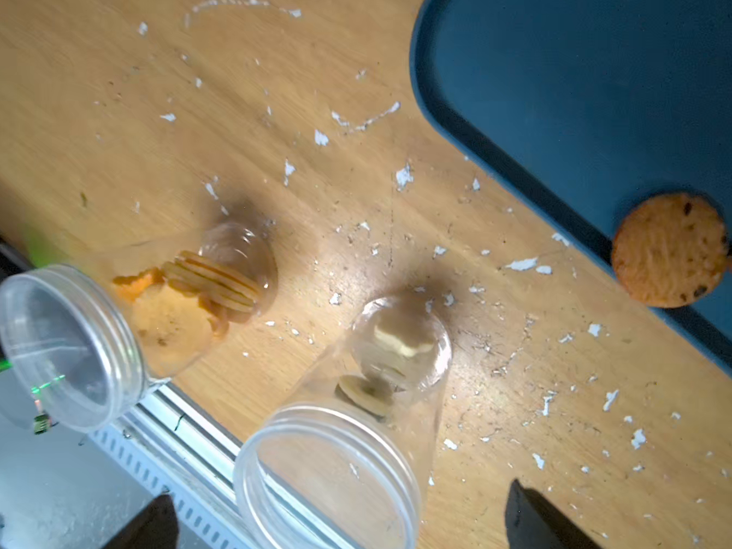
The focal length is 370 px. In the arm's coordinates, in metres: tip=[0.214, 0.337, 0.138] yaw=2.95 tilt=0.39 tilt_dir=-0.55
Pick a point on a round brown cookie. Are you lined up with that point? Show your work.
Round brown cookie: pixel (672, 239)
Going straight down, the gripper lands at: (359, 468)
Error right in the picture ≈ 0.096 m
Error up in the picture ≈ 0.054 m
Picture right, in the arm's axes = (cos(yaw), sin(yaw)) = (cos(2.95), sin(2.95)) = (-0.982, 0.190)
Picture up, in the arm's axes = (-sin(yaw), cos(yaw)) = (-0.190, -0.982)
Move = error right × picture right + error up × picture up = 0.096 × (-0.982, 0.190) + 0.054 × (-0.190, -0.982) = (-0.105, -0.035) m
Goal = tip + move = (0.214, 0.337) + (-0.105, -0.035) = (0.109, 0.302) m
Distance to move = √((-0.105)² + (-0.035)²) = 0.111 m
Lined up (within 0.02 m)? 0.111 ≥ 0.02, so no
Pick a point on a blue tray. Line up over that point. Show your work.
Blue tray: pixel (595, 86)
Going straight down, the gripper lands at: (359, 468)
Error right in the picture ≈ 0.062 m
Error up in the picture ≈ 0.109 m
Picture right, in the arm's axes = (cos(yaw), sin(yaw)) = (cos(2.95), sin(2.95)) = (-0.982, 0.190)
Picture up, in the arm's axes = (-sin(yaw), cos(yaw)) = (-0.190, -0.982)
Move = error right × picture right + error up × picture up = 0.062 × (-0.982, 0.190) + 0.109 × (-0.190, -0.982) = (-0.082, -0.095) m
Goal = tip + move = (0.214, 0.337) + (-0.082, -0.095) = (0.132, 0.242) m
Distance to move = √((-0.082)² + (-0.095)²) = 0.125 m
Lined up before moving (within 0.02 m)? 0.125 ≥ 0.02, so no
